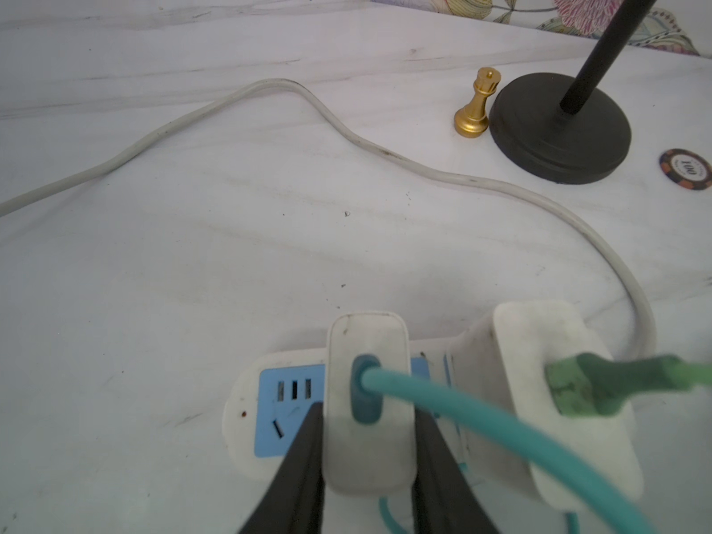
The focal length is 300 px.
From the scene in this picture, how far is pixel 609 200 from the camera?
22.1 centimetres

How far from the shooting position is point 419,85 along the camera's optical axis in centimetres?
27.5

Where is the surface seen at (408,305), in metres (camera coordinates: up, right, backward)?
(-0.022, 0.033, -0.188)

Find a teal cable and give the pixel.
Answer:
(483, 412)

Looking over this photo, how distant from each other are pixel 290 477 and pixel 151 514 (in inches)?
5.44

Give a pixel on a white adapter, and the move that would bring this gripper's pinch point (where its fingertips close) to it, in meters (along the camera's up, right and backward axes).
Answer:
(368, 461), offset (0.005, -0.002, 0.026)

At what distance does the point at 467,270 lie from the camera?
198 millimetres

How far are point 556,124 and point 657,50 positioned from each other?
0.214 meters

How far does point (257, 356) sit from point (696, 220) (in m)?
0.326

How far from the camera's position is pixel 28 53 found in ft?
0.957

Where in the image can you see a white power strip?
[270, 401]

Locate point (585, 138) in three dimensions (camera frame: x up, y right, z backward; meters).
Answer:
(0.095, 0.181, -0.225)

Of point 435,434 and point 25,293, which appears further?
point 25,293

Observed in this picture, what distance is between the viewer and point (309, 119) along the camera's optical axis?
25.6 cm

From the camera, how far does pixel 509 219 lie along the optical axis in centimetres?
21.4

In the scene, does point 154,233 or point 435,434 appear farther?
point 154,233

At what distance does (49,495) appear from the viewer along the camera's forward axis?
0.151 meters

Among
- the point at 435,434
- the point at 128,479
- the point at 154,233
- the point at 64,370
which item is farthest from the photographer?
the point at 154,233

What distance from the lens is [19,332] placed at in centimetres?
18.3

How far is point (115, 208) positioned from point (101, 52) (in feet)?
0.617
